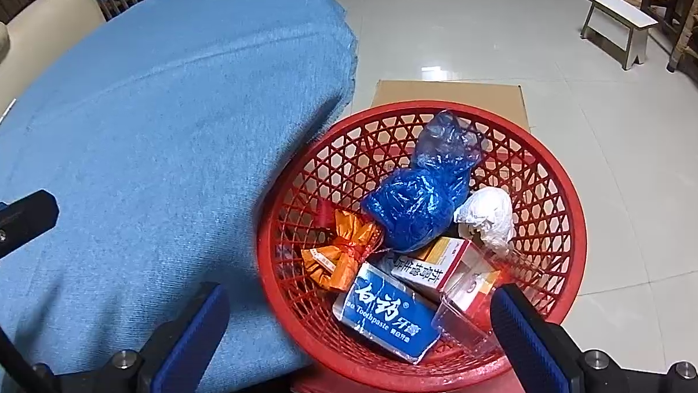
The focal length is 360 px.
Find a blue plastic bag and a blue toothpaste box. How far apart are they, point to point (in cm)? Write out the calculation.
Blue plastic bag: at (413, 203), depth ≈ 28.7 cm
Blue toothpaste box: at (384, 310), depth ≈ 28.5 cm
Difference in the image plane ≈ 9.3 cm
Depth difference = 28.7 - 28.5 = 0.2 cm
Straight-line distance = sqrt(difference in the image plane^2 + depth difference^2) = sqrt(9.3^2 + 0.2^2) = 9.3 cm
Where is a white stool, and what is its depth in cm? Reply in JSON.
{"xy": [610, 3], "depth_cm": 108.6}
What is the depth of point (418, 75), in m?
1.288
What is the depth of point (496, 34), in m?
1.393
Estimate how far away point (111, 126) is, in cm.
33.0
